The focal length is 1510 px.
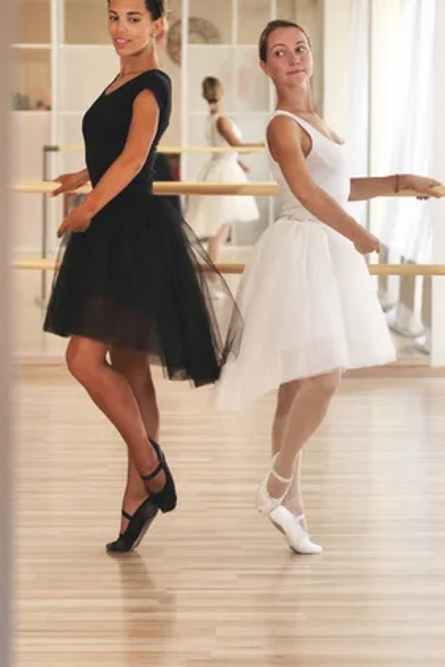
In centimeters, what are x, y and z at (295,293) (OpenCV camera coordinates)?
(19, -10, 393)

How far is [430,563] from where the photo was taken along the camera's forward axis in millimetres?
3893

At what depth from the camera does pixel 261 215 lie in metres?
11.0

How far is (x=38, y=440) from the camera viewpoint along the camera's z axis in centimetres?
560

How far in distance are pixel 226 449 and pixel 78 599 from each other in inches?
80.8

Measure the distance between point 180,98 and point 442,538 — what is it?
745cm

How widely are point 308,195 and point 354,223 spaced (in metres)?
0.14

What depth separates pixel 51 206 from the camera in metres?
11.1

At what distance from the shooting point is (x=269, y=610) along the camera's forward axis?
343 centimetres

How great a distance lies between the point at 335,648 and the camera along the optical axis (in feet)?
10.4

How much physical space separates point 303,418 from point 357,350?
0.23 meters

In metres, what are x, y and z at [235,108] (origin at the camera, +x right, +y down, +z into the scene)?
(0.10, -1.66, 11.10)

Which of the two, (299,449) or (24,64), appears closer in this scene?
(299,449)

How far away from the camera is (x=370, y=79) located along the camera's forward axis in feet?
29.6

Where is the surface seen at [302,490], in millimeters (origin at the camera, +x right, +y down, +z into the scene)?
(248, 488, 4723)

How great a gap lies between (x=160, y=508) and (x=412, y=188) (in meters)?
1.08

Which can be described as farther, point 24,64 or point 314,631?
point 24,64

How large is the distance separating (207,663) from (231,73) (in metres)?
8.43

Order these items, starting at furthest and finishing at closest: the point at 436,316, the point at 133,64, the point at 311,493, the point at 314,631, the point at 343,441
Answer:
1. the point at 436,316
2. the point at 343,441
3. the point at 311,493
4. the point at 133,64
5. the point at 314,631

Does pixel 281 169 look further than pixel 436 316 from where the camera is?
No

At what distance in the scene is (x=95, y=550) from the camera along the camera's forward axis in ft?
13.0

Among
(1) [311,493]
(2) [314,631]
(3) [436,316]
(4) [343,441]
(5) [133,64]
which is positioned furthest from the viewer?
(3) [436,316]

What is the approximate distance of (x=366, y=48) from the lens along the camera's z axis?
357 inches
